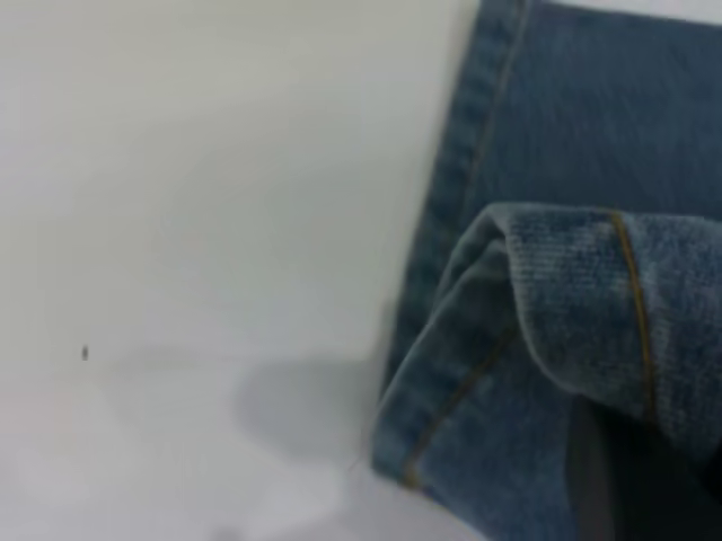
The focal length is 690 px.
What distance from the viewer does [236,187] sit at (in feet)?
1.212

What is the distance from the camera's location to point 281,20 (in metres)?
0.402

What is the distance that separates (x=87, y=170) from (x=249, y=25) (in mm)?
124

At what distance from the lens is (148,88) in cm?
39.6

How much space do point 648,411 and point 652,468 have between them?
0.73 inches

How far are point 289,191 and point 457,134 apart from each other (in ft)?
0.307

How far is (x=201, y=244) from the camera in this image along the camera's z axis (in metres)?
0.360

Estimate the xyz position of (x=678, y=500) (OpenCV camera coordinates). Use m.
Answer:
(0.040, 0.029, 0.089)

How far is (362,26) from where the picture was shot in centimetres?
39.4

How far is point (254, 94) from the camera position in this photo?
1.275 feet

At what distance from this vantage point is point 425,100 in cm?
37.4

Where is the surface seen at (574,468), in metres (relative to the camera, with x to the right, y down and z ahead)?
(0.037, 0.034, 0.124)

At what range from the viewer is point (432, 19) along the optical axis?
39.2cm

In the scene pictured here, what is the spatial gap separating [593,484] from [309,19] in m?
0.349

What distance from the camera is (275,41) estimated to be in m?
0.400

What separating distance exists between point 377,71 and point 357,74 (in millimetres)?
11

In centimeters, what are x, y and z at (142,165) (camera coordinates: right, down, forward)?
(-12.4, -6.2, 37.9)

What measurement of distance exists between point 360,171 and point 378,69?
6.4 centimetres
